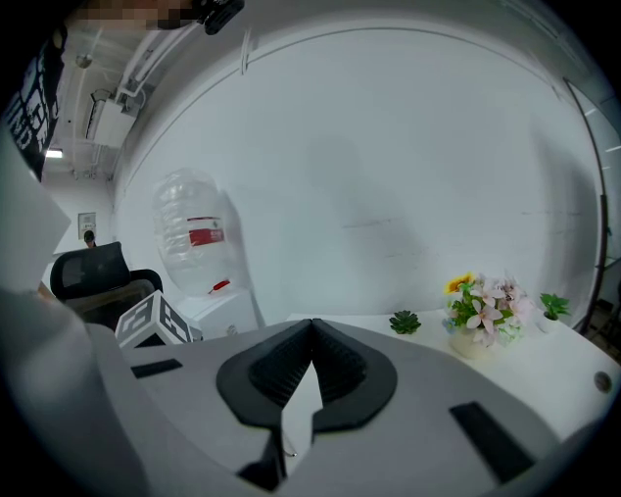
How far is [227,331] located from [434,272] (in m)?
0.79

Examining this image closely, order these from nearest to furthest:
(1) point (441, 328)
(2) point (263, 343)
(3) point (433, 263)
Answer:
(2) point (263, 343) < (1) point (441, 328) < (3) point (433, 263)

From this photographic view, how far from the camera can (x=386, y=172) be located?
0.43m

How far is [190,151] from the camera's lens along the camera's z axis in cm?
67.9

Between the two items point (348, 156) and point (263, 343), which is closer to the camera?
point (263, 343)

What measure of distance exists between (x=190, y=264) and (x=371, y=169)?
0.72 metres

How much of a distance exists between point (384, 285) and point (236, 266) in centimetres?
62.2

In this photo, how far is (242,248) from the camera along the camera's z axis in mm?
632

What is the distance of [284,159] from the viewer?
1.699 feet

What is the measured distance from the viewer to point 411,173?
40.3 cm

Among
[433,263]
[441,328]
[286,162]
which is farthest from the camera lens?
[286,162]

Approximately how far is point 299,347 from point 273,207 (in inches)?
21.28

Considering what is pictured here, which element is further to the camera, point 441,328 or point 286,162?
point 286,162

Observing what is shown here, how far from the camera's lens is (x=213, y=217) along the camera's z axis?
521mm

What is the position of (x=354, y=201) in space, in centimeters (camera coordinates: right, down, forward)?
(14.6, -15.8, 47.2)

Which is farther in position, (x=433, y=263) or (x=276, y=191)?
(x=276, y=191)

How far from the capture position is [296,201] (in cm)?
52.9

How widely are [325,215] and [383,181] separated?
0.23 m

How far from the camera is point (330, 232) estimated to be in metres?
0.51

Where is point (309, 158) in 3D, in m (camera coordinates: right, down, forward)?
(-0.006, -0.330, 0.492)

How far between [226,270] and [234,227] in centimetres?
19.2

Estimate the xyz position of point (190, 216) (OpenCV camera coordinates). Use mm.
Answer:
(-435, -116, 446)

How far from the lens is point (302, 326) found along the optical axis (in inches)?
3.76
